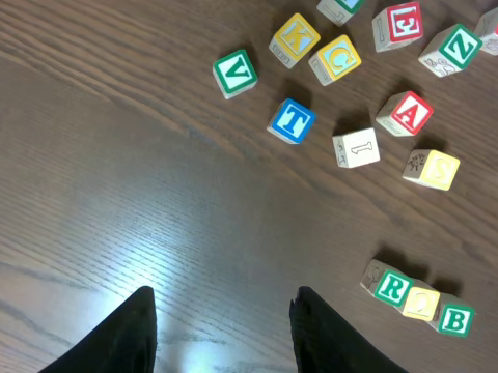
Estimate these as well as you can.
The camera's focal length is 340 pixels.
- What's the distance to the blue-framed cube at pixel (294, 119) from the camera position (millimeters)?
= 294
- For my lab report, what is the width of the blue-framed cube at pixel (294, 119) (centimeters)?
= 3.1
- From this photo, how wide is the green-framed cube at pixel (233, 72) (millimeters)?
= 34
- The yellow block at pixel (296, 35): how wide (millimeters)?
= 30
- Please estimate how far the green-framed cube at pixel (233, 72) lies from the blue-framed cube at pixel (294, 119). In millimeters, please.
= 66
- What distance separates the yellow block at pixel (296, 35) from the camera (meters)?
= 0.286
